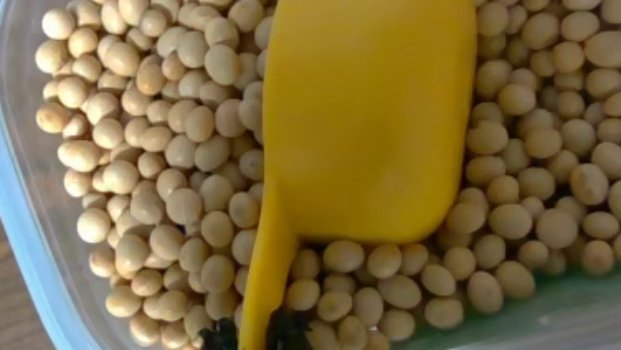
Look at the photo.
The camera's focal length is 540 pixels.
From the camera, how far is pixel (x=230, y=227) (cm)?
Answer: 10.7cm
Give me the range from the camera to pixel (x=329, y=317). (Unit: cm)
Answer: 10.5cm
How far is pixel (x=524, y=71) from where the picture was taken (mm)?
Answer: 113mm
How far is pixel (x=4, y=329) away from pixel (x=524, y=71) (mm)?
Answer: 191mm
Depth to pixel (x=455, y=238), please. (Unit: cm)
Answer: 10.9cm
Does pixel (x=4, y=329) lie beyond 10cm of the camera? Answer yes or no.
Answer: Yes
